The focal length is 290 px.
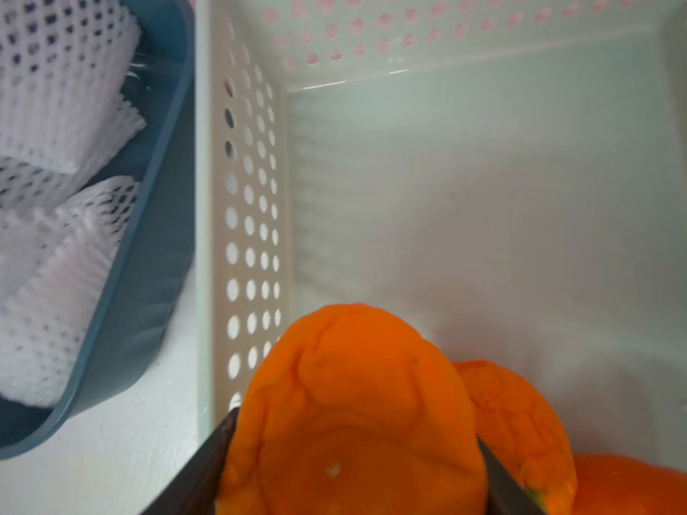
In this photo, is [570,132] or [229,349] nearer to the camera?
[229,349]

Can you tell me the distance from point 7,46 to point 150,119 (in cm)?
7.3

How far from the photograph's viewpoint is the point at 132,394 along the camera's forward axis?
0.20m

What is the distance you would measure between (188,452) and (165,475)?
0.02m

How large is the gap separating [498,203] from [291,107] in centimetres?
14.8

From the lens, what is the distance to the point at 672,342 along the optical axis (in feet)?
0.50

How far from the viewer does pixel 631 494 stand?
0.10 metres

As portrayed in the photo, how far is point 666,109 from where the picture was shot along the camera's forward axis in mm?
162

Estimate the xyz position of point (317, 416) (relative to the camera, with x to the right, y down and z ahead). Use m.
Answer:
(-0.006, 0.035, 0.068)

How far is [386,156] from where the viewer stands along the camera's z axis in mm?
188

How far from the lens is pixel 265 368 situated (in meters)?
0.07

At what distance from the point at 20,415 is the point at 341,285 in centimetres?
17.9

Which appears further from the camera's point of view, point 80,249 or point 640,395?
point 640,395

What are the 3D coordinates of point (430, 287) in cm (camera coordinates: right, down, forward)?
(5.2, 1.7, 17.5)

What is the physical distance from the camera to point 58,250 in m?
0.13

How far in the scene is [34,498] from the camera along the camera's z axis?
0.667 feet

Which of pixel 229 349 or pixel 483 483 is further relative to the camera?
pixel 229 349

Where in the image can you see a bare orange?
[357,414]
